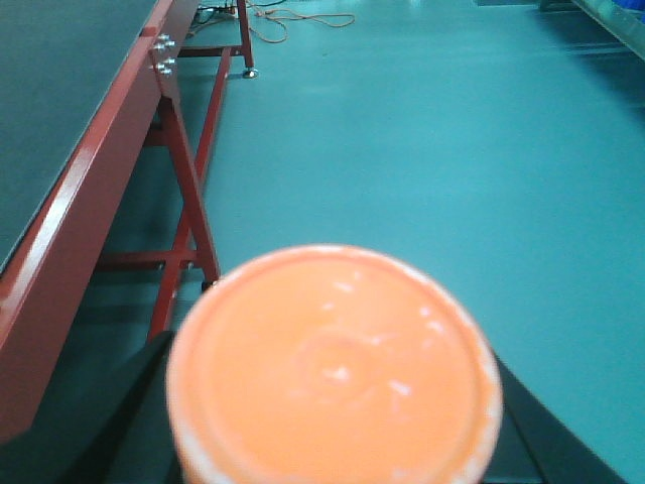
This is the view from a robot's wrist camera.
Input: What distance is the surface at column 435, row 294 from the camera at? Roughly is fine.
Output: Maybe 10 centimeters.
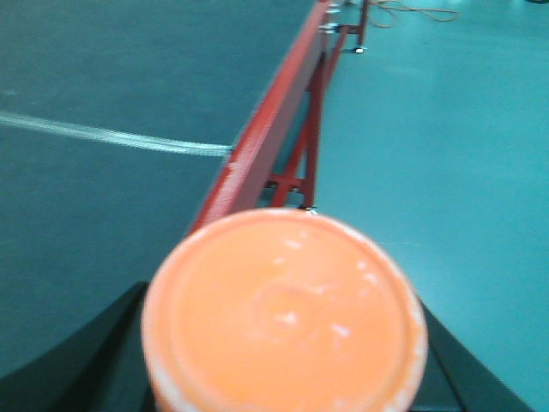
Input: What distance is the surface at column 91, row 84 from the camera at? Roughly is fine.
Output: Maybe 77 centimeters.
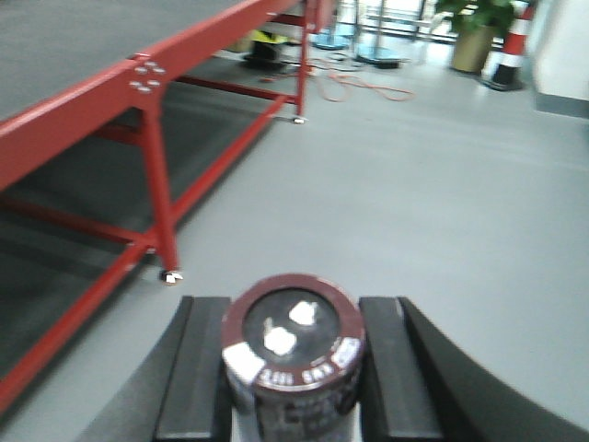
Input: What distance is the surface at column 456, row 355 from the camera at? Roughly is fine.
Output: Maybe 10 centimeters.
